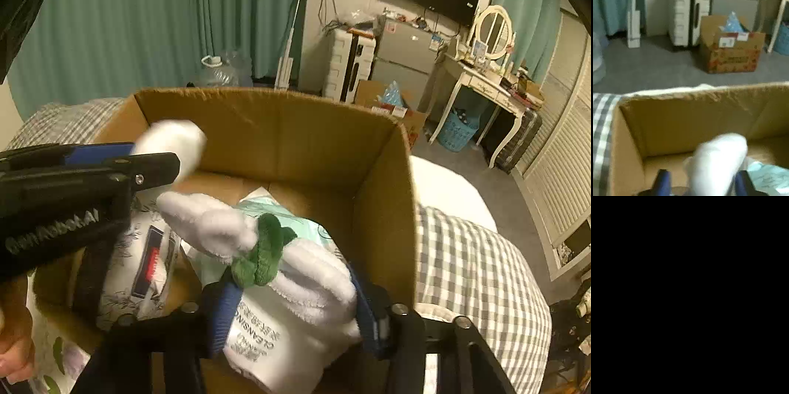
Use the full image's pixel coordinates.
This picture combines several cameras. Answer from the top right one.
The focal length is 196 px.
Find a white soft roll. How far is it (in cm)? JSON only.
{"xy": [718, 170], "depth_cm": 10.7}
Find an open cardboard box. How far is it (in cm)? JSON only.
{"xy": [781, 116], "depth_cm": 20.1}
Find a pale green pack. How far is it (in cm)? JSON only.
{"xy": [781, 176], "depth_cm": 14.4}
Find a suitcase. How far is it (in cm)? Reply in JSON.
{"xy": [689, 8], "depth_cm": 129.6}
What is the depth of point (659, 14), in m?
1.646
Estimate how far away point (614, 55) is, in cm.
156.7
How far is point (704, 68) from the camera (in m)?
1.502
